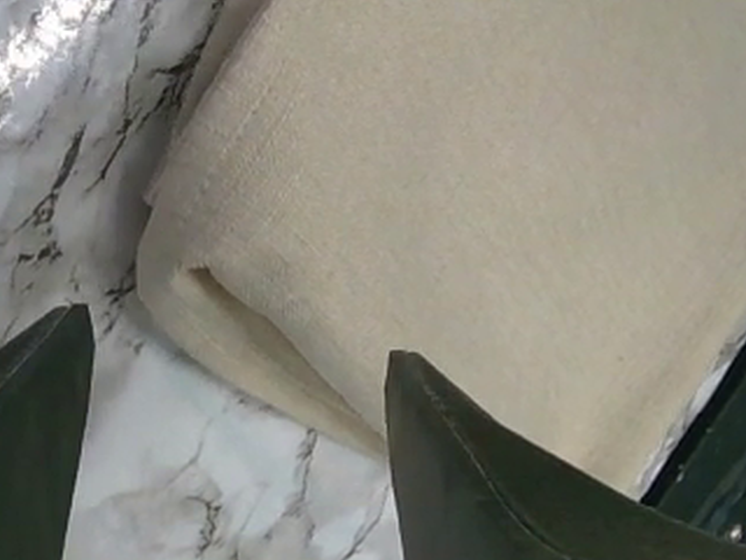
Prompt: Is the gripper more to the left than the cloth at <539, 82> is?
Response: yes

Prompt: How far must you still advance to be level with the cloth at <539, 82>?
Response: Estimated 0.122 m.

